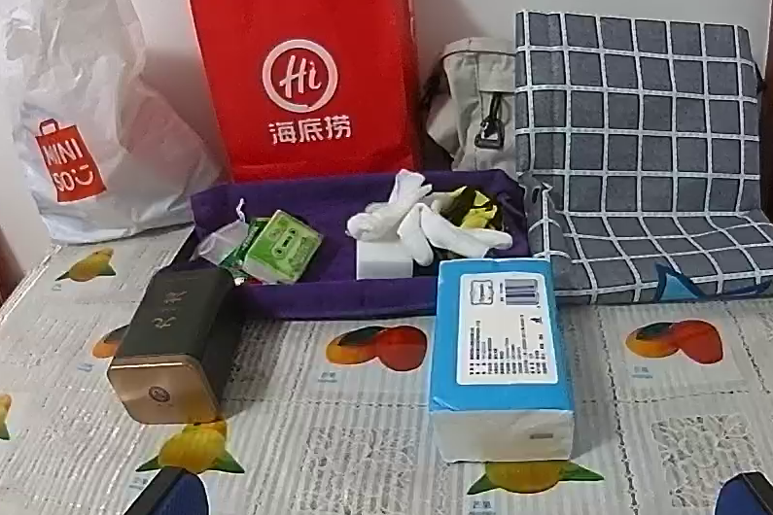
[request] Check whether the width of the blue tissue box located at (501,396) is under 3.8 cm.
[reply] Nope
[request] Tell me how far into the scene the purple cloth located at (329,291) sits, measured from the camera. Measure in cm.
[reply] About 49.6 cm
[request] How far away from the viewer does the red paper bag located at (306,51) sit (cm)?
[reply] About 58.5 cm
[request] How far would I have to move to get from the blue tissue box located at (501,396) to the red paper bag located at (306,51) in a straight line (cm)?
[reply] About 43.7 cm
